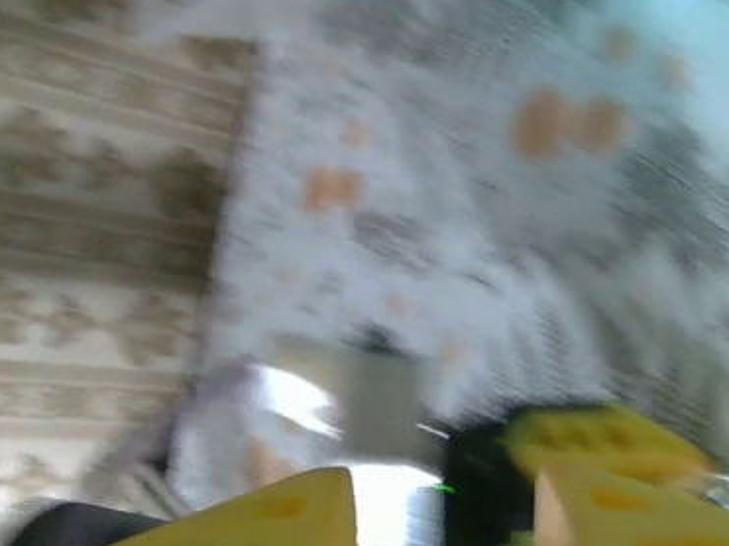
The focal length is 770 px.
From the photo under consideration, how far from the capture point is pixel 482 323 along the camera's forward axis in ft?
1.314

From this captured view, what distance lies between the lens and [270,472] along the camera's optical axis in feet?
1.830

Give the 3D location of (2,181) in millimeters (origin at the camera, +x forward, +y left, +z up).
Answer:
(656, 297, 77)

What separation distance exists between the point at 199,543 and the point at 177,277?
69.3 cm

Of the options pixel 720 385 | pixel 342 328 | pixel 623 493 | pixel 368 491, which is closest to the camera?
pixel 623 493

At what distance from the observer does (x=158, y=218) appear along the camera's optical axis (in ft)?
2.394

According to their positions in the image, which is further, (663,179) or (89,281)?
(89,281)

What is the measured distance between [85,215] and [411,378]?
1.820 ft

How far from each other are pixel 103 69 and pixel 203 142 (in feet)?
0.360

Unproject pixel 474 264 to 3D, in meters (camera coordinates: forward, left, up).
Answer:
(0.412, -0.060, 0.005)

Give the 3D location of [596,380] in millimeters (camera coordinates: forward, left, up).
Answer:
(336, -103, -47)

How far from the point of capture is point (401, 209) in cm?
47.3

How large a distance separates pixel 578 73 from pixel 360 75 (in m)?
0.204

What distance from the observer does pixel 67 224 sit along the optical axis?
68.9 centimetres

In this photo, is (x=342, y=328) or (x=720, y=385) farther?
(x=342, y=328)

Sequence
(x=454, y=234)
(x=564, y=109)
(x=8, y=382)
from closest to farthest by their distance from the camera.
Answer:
(x=564, y=109)
(x=454, y=234)
(x=8, y=382)

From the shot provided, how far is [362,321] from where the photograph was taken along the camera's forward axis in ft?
1.609

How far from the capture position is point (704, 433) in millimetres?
290

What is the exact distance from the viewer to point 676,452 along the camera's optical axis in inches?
9.67

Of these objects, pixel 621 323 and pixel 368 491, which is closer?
pixel 368 491

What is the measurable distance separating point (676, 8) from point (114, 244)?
1.772 feet

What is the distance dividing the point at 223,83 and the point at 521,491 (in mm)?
583

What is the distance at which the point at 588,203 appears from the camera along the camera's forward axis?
0.352m
